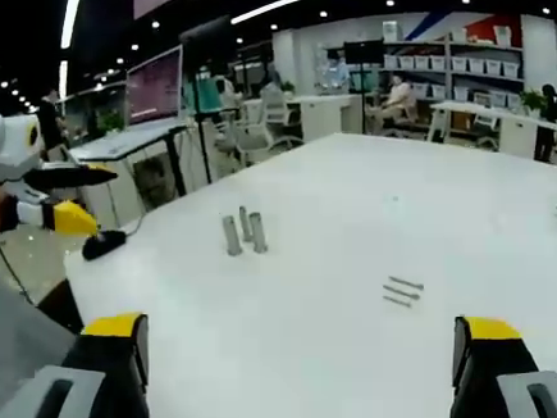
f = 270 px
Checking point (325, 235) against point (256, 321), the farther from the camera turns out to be point (325, 235).
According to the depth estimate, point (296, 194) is 2.0 ft from the camera.
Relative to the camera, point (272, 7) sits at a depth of 13.9 ft.
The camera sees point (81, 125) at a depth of 13.3 ft.
